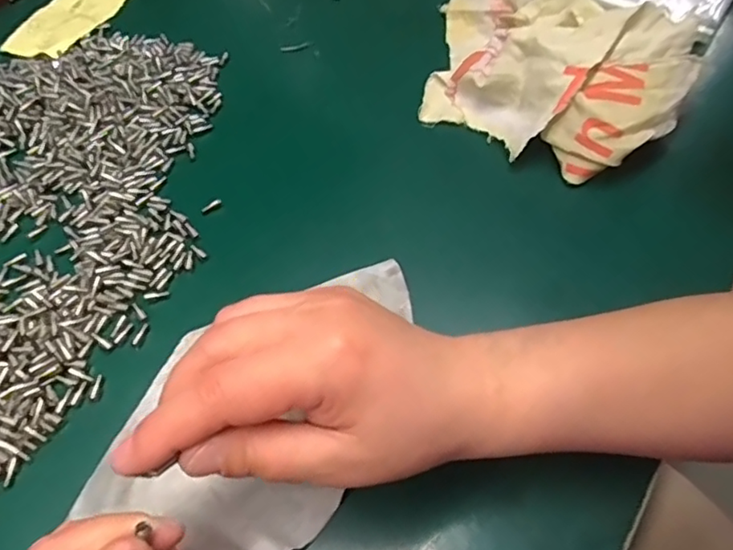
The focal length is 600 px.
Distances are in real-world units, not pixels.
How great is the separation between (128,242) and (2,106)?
0.555 feet

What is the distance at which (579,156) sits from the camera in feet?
1.26

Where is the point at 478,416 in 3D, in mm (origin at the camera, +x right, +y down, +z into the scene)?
(43, 54, 229)

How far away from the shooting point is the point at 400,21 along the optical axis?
499 millimetres

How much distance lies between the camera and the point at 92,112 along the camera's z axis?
1.418 feet

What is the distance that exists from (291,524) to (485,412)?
4.43 inches

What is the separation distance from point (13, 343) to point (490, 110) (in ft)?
1.10

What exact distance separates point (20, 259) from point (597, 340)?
0.34 m

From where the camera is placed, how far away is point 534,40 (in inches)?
15.33

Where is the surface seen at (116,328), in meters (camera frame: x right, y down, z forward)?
(-0.141, 0.030, 0.342)

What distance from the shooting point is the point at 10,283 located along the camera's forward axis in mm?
361

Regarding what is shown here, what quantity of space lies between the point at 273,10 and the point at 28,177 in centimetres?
24.5

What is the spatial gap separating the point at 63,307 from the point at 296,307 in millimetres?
189

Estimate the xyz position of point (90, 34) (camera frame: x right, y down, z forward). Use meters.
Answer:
(-0.229, -0.199, 0.499)

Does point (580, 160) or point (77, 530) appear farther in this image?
point (580, 160)

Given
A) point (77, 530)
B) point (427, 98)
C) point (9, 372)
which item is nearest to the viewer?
point (77, 530)

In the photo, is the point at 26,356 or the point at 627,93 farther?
the point at 627,93

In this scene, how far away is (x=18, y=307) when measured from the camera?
1.143 ft

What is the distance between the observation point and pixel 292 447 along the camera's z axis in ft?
0.70

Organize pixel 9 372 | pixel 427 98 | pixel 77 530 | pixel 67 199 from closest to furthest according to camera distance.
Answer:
pixel 77 530 < pixel 9 372 < pixel 67 199 < pixel 427 98

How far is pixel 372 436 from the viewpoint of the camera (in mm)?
212

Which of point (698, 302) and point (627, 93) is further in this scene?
point (627, 93)

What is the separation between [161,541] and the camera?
8.23 inches
